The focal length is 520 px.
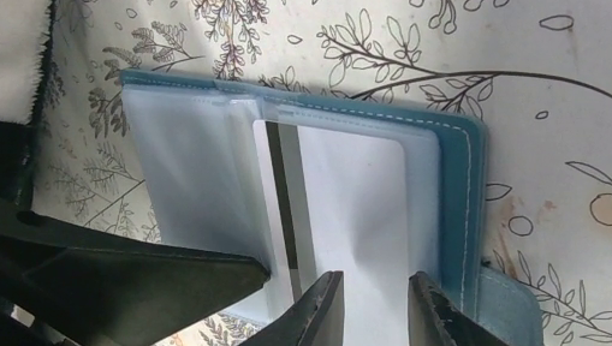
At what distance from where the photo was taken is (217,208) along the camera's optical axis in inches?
8.02

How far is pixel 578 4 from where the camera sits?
99 mm

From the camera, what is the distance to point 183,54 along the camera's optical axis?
0.200 m

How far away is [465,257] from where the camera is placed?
0.442 ft

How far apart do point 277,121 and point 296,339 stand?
0.084 m

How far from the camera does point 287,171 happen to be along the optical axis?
0.549ft

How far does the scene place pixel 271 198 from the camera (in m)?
0.178

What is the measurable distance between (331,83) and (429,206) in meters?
0.046

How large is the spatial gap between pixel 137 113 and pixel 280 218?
79 millimetres

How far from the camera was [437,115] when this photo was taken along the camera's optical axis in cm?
12.9

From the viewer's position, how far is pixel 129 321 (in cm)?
19.8

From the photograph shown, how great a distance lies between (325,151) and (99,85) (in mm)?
147

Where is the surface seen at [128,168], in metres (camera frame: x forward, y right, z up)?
(0.267, -0.085, 0.001)

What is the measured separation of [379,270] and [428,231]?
0.025 meters

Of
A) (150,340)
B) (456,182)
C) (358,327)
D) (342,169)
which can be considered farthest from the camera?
(150,340)

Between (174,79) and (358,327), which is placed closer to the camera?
(358,327)

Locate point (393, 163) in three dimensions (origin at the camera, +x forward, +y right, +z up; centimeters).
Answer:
(13.8, 2.4, 0.2)

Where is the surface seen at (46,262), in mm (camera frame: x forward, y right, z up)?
(180, -84, -30)

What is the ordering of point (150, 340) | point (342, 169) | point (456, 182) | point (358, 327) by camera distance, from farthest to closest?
1. point (150, 340)
2. point (358, 327)
3. point (342, 169)
4. point (456, 182)

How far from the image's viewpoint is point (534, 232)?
4.78 inches

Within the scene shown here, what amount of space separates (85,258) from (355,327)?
92 mm

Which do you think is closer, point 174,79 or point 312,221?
point 312,221

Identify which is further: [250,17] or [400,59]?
[250,17]
